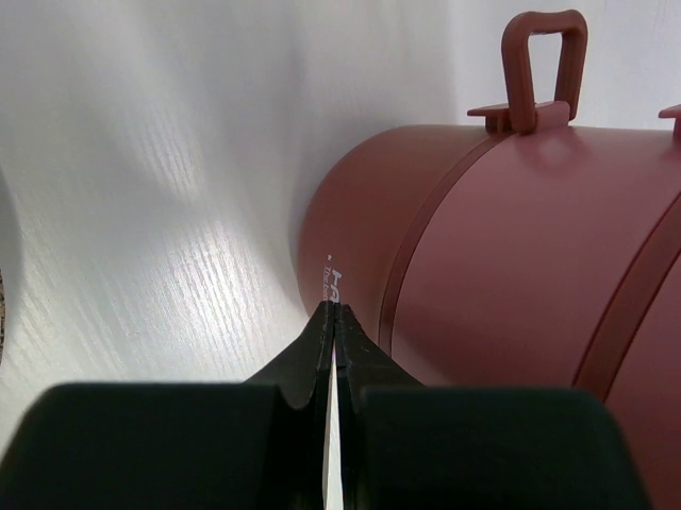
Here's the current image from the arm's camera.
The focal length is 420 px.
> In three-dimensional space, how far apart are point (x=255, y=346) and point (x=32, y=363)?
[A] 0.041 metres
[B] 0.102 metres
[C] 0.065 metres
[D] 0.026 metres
[B] 0.102 metres
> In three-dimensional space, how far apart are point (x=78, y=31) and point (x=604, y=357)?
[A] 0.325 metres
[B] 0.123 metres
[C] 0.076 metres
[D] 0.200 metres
[D] 0.200 metres
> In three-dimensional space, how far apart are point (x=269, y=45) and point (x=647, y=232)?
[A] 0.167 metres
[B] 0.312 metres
[A] 0.167 metres
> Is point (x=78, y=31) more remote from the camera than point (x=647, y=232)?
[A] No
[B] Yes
[B] Yes
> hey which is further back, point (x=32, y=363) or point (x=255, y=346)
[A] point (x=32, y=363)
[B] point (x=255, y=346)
[B] point (x=255, y=346)
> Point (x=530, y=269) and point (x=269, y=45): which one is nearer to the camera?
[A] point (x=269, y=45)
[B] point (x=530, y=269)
[B] point (x=530, y=269)
